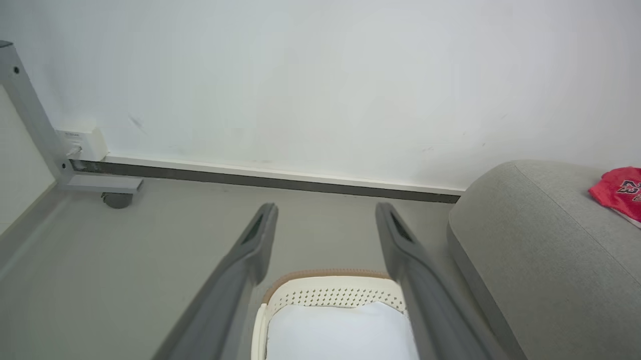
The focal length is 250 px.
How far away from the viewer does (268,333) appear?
1.351 ft

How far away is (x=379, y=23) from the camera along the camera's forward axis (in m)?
0.55

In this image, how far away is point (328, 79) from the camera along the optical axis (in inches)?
24.32

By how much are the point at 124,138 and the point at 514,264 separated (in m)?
1.00

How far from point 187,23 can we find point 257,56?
0.16 m

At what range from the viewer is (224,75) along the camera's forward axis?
0.59 meters

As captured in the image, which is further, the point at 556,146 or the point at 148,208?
the point at 556,146

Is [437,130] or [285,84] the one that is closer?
[285,84]

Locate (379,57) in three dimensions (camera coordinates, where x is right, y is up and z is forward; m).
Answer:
(0.142, 0.329, 0.594)

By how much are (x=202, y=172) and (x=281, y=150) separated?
0.26 metres

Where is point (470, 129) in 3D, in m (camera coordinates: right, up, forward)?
(0.460, 0.190, 0.745)

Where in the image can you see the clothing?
(620,192)

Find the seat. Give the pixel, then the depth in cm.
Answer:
(541, 250), 43.7 cm

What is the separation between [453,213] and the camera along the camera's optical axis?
0.67m

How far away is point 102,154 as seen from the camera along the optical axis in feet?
2.17

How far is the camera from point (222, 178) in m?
0.77

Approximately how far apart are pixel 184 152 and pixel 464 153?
34.73 inches

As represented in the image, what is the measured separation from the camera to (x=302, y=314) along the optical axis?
1.549ft

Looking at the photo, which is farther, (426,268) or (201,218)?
(201,218)
